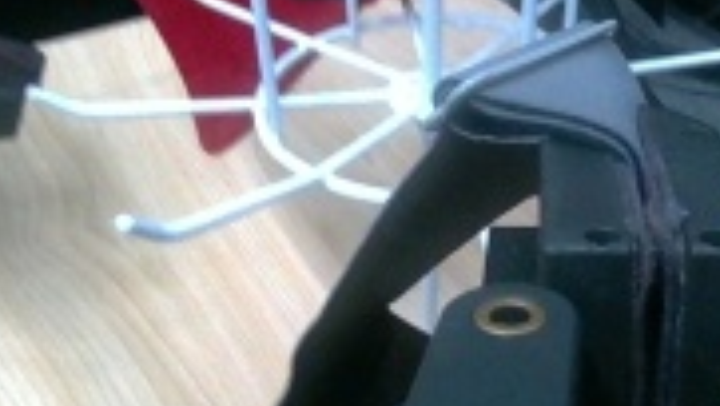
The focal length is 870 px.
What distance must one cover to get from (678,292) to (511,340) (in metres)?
0.02

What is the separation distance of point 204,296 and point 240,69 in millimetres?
143

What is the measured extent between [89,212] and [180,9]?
17.1cm

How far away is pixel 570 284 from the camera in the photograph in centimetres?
7.9

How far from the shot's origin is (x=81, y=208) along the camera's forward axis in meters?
0.53

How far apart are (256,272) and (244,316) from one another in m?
0.03

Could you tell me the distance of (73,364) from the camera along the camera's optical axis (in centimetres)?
44.5

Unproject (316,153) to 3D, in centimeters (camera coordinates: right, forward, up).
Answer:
(-2.5, 55.8, 3.2)

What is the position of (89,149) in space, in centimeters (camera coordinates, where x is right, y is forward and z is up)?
(-15.9, 56.5, 3.4)

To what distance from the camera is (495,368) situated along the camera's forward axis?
0.07m

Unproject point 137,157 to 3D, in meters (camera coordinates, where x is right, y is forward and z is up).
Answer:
(-0.131, 0.560, 0.029)

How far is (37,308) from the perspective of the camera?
471 mm

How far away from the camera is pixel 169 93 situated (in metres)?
0.61

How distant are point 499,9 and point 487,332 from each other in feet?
2.15

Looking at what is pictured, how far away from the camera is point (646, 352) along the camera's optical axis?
0.08 meters

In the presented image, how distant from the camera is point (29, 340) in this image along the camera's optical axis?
45.8 cm

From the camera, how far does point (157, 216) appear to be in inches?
20.44
